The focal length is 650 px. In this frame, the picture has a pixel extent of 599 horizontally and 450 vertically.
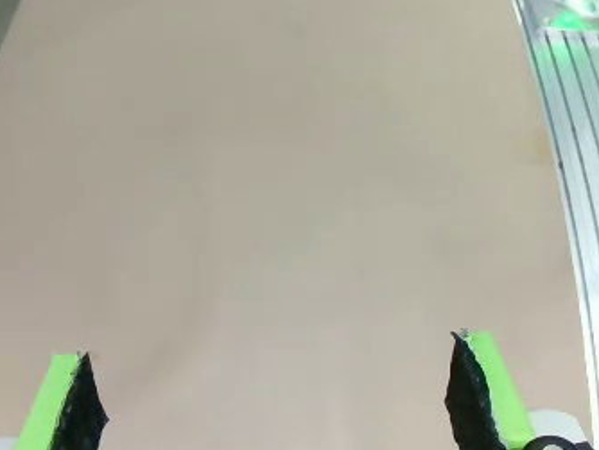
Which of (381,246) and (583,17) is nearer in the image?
(381,246)

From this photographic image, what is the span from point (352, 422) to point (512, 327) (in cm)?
15.7

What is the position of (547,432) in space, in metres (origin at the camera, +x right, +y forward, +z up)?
(0.044, 0.105, -0.037)

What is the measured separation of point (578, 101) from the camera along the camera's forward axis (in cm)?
83.5

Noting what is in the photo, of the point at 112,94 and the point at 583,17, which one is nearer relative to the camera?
the point at 112,94

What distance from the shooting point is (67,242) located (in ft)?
1.845

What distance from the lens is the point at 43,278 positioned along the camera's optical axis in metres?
0.544

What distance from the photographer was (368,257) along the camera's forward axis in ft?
1.839

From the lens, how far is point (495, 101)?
647 mm

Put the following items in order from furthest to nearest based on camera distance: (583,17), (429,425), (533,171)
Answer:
(583,17), (533,171), (429,425)

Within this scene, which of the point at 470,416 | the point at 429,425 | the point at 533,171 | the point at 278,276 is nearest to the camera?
the point at 470,416

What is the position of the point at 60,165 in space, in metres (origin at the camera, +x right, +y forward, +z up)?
(-0.233, 0.605, 0.056)

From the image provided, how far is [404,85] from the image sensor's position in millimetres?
657

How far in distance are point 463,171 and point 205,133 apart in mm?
251

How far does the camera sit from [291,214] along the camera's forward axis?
0.580 metres

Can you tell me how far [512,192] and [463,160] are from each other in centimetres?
5.6

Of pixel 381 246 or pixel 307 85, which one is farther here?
pixel 307 85

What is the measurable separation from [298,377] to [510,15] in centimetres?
48.7

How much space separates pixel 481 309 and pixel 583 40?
22.32 inches

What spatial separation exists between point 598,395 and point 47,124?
25.49 inches

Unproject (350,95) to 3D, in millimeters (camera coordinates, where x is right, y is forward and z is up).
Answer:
(53, 648, 129)

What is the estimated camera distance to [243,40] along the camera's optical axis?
68.6 centimetres

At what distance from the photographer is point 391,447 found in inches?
18.87
